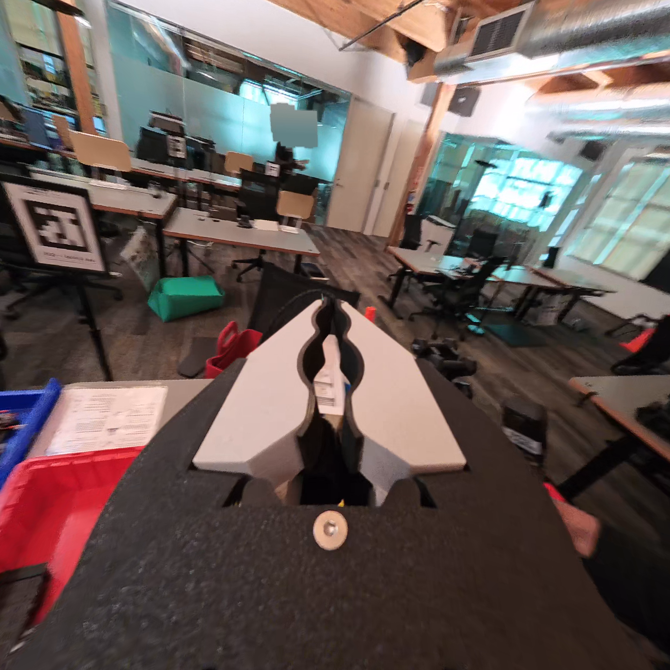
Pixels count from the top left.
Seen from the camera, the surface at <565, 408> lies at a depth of 2.65 m.
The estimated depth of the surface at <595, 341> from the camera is 4.45 m.
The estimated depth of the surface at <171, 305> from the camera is 2.20 m.
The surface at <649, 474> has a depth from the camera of 2.12 m.
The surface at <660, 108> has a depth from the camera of 3.43 m.
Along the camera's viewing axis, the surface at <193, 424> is 0.07 m out.
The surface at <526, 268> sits 4.37 m from the camera.
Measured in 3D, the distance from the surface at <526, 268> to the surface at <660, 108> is 2.20 m.
